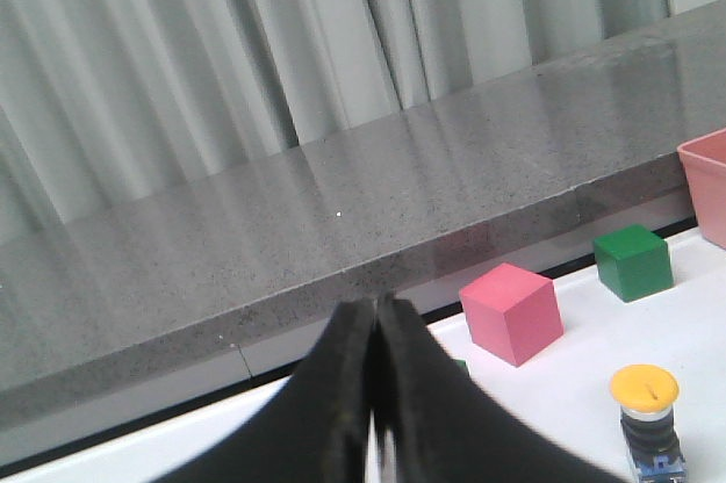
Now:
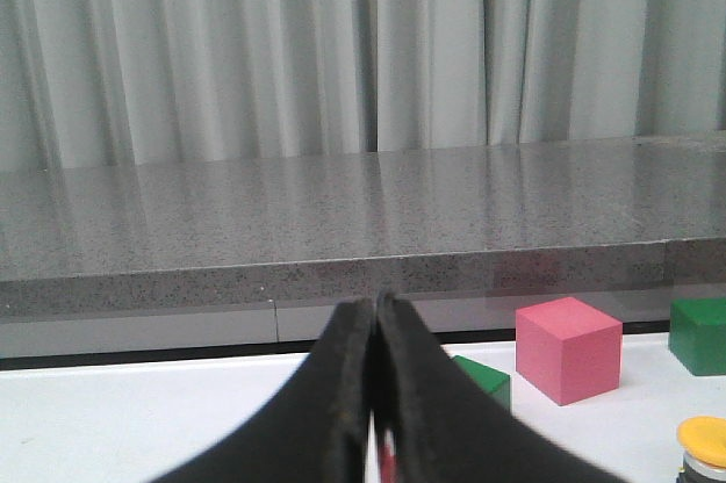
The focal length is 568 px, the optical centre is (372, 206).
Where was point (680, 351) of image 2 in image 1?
[609, 281]
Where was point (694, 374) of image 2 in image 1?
[624, 301]
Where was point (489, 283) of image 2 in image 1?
[431, 269]
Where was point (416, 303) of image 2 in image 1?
hidden
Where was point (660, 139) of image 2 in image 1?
[557, 63]
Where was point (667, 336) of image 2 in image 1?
[596, 269]
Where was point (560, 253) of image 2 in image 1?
[485, 225]
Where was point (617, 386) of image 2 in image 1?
[561, 333]
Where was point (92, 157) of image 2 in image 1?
[14, 228]
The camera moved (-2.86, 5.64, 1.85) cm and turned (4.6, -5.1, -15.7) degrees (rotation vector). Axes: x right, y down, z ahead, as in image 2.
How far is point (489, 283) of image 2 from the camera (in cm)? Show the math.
In image 1: (431, 269)
Lens distortion: small
Corrected for the turn = (431, 269) rotated by (-4.6, 5.1, 15.7) degrees = (457, 337)
Disparity in y = 337 − 283 = 54 px
Pixels from centre = 337 − 206 = 131 px
Depth = (focal length × move down − pixels from centre × move ahead) / disparity = (568 × 5.64 − 131 × 1.85) / 54 = (3203.52 − 242.35) / 54 = 2961.17 / 54 = 54.8 cm
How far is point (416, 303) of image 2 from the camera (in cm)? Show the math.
In image 1: hidden, so can't triangulate
Depth by eye ≈ 54.8 cm
